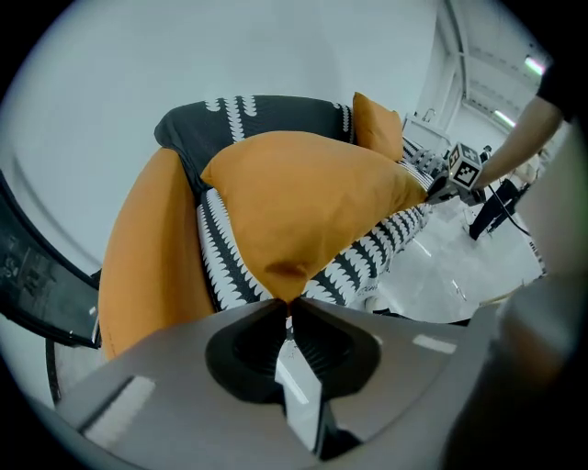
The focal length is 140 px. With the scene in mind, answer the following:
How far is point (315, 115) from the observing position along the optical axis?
56.8 centimetres

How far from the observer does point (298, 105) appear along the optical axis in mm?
516

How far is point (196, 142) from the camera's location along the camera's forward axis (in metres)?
0.392

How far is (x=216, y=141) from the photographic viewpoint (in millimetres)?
428

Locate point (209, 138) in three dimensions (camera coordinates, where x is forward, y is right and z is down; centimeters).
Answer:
(41.1, -30.9, -35.7)

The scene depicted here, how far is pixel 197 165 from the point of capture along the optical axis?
1.407ft

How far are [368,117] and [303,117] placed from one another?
1.163 feet

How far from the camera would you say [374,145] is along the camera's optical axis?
62.5 centimetres

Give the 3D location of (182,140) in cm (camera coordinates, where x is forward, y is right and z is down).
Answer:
(36.7, -40.0, -33.8)

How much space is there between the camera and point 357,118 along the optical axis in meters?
0.592

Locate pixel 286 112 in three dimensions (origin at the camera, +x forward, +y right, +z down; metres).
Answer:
(0.508, -0.031, -0.550)

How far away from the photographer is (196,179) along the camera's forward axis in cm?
44.6

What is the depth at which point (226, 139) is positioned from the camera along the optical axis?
443mm
